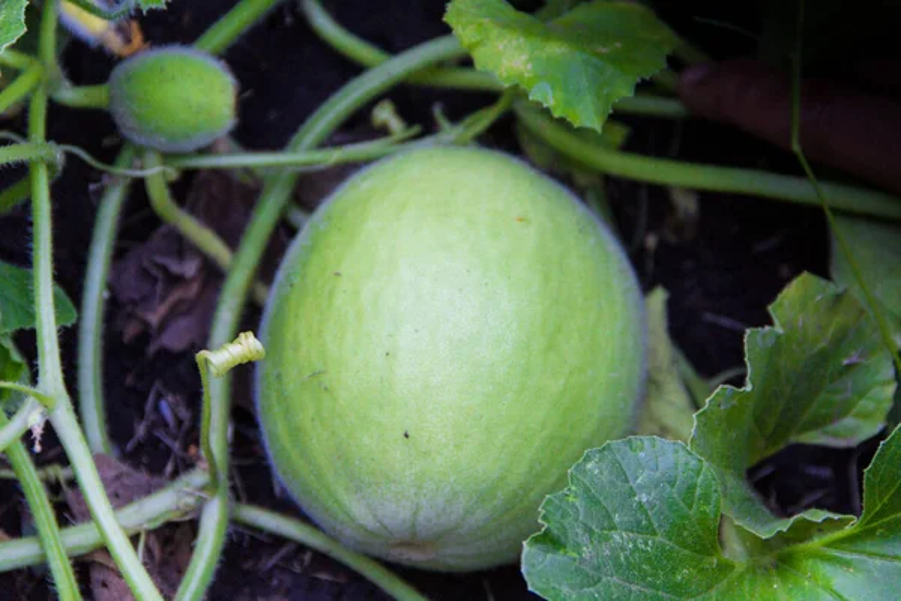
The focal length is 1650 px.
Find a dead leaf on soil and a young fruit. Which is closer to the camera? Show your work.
Dead leaf on soil: at (179, 269), depth ≈ 65.1 cm
Young fruit: at (446, 356), depth ≈ 54.9 cm
Comparison: 54.9 < 65.1
Answer: young fruit
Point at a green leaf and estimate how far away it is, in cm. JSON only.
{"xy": [796, 395], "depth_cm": 58.3}
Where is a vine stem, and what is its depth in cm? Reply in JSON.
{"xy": [96, 310], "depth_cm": 61.8}
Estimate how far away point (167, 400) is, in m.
0.654
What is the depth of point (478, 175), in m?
0.595
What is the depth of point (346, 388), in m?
0.556
